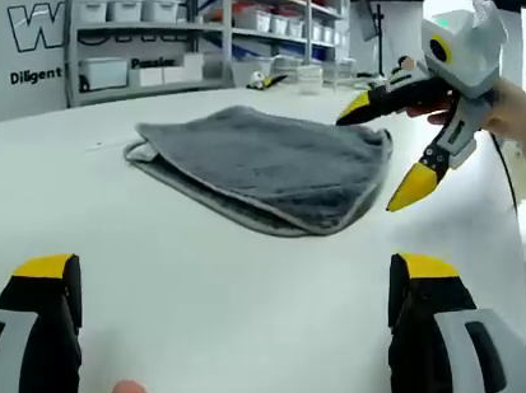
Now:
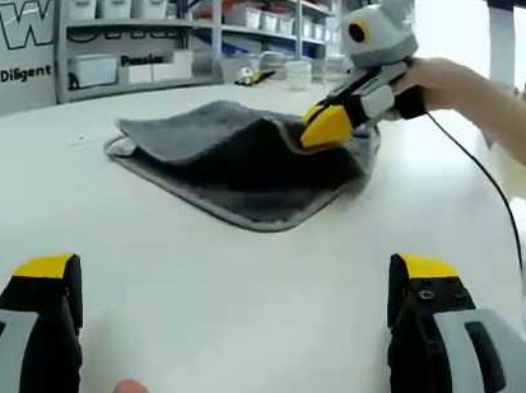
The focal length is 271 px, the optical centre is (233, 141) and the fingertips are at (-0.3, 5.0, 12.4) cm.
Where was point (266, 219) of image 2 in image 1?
[282, 225]
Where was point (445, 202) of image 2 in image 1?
[454, 206]
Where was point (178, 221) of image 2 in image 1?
[192, 226]
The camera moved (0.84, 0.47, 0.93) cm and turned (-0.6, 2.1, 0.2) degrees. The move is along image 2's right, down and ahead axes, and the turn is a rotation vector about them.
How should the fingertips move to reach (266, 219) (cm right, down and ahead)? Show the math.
In image 1: (282, 225)
Lens distortion: small
Corrected for the turn = (282, 225) rotated by (0.6, -2.1, -0.2) degrees = (272, 221)
Parallax in x = 272 - 266 = 6 px, too small to triangulate
Depth ≈ 20.5 cm
Right of the camera ≈ 2.6 cm
Down from the camera ≈ 6.1 cm
From the fingertips = (right, down, depth) - fingertips = (2.6, 6.1, 20.5) - (-0.3, 5.0, 12.4) = (2.9, 1.1, 8.1) cm
Would closing now pinch that exact spot? no
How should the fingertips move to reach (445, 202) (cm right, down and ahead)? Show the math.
In image 1: (454, 206)
Lens distortion: too large to triangulate
Depth ≈ 21.6 cm
Right of the camera ≈ 22.4 cm
Down from the camera ≈ 6.5 cm
From the fingertips = (right, down, depth) - fingertips = (22.4, 6.5, 21.6) - (-0.3, 5.0, 12.4) = (22.7, 1.5, 9.2) cm
Would closing now pinch that exact spot? no
